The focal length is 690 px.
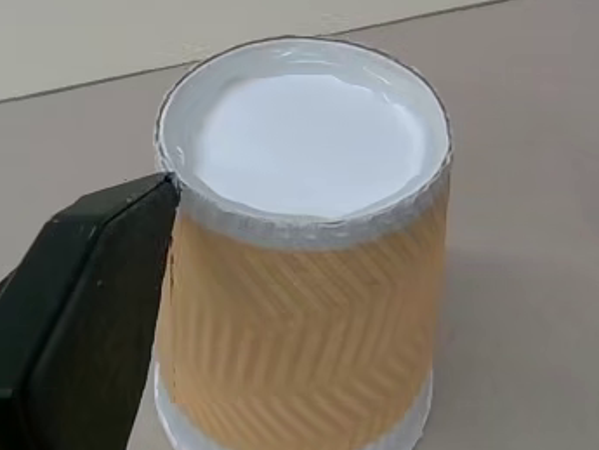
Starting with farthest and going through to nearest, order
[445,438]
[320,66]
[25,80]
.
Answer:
[25,80]
[445,438]
[320,66]

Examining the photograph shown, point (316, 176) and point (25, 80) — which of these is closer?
point (316, 176)

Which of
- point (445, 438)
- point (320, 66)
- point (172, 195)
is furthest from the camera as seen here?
point (445, 438)

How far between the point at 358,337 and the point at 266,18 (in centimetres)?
20.3

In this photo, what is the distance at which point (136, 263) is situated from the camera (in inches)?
3.44

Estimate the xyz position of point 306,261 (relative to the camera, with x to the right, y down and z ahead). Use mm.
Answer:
(1, 6, 112)

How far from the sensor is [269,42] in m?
0.137

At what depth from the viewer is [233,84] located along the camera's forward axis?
5.24 inches

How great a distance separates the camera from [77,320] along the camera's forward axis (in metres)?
0.069

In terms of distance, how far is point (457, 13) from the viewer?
0.992ft

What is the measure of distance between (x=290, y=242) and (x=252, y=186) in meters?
0.012

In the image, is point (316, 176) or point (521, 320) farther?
point (521, 320)

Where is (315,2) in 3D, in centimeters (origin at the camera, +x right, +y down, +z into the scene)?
(0.7, -10.1, 30.5)

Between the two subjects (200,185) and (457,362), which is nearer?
(200,185)

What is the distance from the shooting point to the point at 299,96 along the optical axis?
0.132m

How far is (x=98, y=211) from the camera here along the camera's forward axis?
3.26 inches

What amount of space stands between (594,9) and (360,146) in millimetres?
242

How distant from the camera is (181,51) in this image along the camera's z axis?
278 millimetres

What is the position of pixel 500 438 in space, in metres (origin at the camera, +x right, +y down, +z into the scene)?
(0.050, 0.053, 0.172)

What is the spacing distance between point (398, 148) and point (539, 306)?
3.93 inches

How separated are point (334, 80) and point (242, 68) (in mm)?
18

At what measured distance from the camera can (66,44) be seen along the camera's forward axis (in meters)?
0.280
